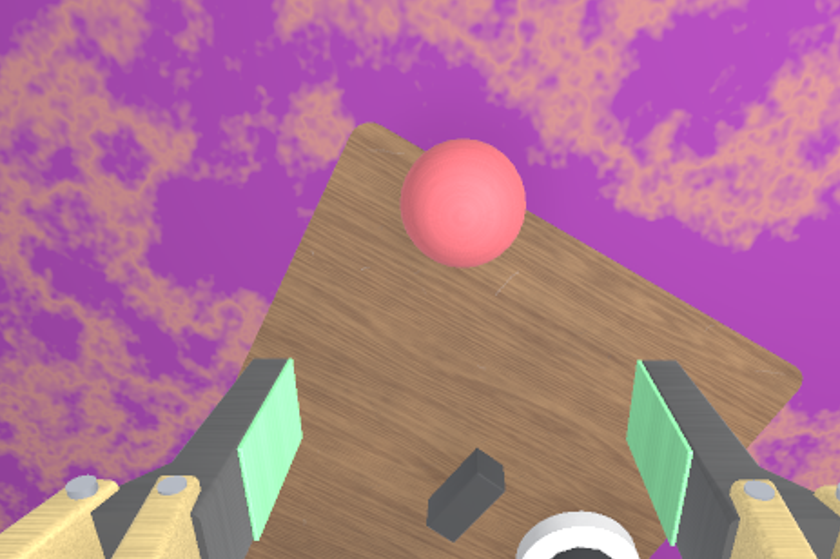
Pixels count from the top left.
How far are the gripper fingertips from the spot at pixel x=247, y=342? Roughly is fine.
283 mm.

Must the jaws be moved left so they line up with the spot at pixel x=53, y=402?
Yes.

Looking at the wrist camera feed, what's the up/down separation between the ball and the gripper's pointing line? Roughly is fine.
12 mm up.

